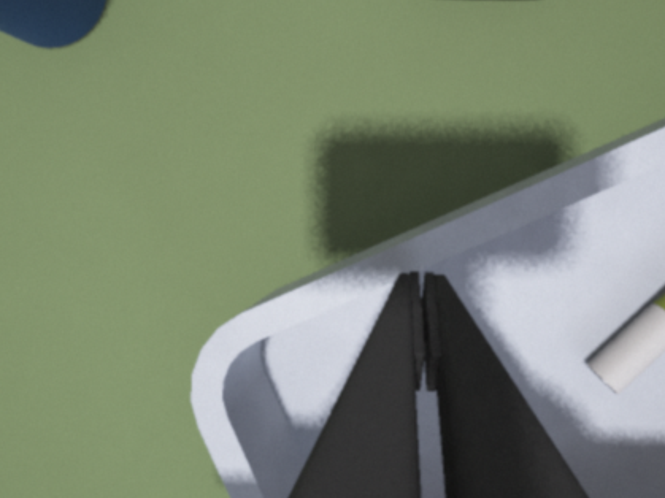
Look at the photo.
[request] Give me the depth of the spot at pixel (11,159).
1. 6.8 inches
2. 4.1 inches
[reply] 1.
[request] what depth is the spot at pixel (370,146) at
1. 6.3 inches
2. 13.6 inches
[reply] 1.
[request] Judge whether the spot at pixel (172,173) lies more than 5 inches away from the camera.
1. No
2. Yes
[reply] 2.
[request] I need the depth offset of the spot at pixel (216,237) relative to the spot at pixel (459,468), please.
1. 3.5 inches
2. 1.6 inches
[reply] 1.
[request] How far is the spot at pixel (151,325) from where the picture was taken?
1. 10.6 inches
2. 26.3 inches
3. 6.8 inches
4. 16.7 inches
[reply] 3.
